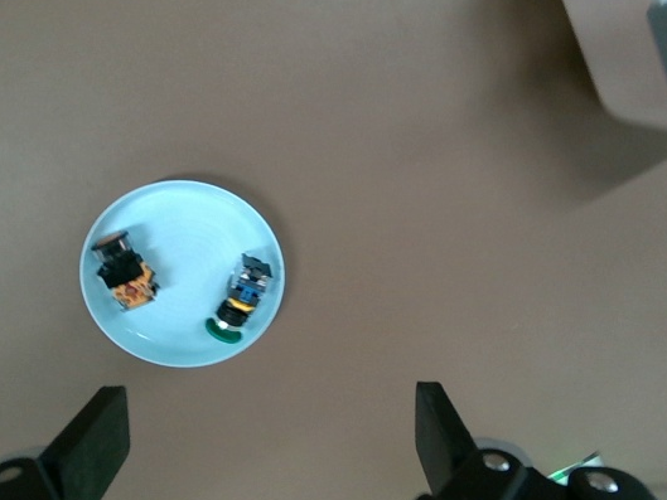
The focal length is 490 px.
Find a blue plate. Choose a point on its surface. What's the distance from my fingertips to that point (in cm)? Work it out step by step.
Where the fingertips would meet: at (274, 395), depth ≈ 16.4 cm
Blue plate: at (193, 229), depth ≈ 45.9 cm
Forward = object depth - fingertip depth = 45.9 - 16.4 = 29.5 cm
Right of the fingertips ≈ -9.5 cm
Down from the fingertips ≈ -4.4 cm
Straight-line distance = sqrt(forward^2 + right^2 + down^2) = sqrt(29.5^2 + (-9.5)^2 + (-4.4)^2) = 31.3 cm
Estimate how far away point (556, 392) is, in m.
0.557
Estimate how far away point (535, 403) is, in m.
0.558
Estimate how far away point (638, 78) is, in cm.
37.8
